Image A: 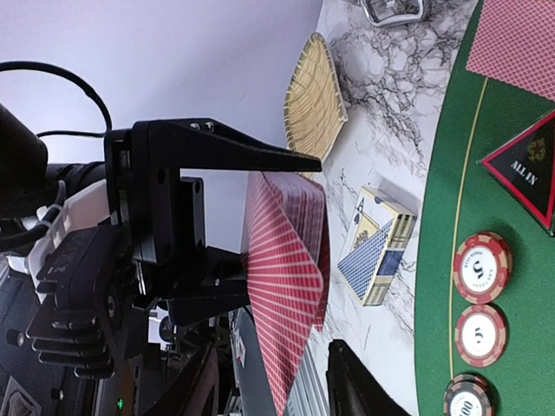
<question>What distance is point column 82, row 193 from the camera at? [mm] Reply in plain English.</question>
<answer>About 117 millimetres from the camera.</answer>
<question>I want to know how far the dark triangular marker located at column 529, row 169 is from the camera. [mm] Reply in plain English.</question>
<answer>That's 115 millimetres.</answer>
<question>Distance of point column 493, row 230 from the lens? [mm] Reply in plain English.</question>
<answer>The depth is 145 millimetres.</answer>
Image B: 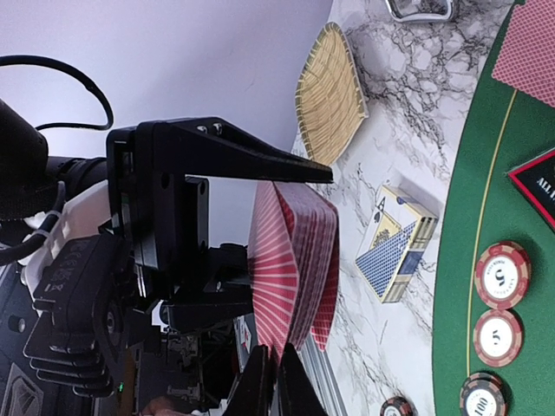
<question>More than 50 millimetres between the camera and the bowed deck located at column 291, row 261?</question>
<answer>Yes.</answer>
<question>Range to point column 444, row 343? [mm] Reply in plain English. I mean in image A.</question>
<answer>Looks like 166 millimetres.</answer>
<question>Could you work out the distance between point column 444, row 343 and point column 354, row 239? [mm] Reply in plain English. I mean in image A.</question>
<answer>Just about 130 millimetres.</answer>
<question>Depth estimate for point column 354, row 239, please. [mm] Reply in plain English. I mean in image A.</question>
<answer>The depth is 272 millimetres.</answer>
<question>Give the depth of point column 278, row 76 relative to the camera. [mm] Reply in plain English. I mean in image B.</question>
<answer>Depth: 544 millimetres.</answer>
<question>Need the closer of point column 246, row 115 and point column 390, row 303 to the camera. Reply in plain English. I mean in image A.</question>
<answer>That's point column 390, row 303.</answer>
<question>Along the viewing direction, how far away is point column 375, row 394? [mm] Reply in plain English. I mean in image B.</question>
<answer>Roughly 253 millimetres from the viewpoint.</answer>
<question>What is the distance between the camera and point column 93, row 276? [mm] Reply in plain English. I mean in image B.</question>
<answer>Its depth is about 74 millimetres.</answer>
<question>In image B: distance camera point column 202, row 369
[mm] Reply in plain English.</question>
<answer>Point column 202, row 369 sits about 2869 millimetres away.</answer>
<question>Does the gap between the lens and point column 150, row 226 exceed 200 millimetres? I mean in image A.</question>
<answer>No.</answer>
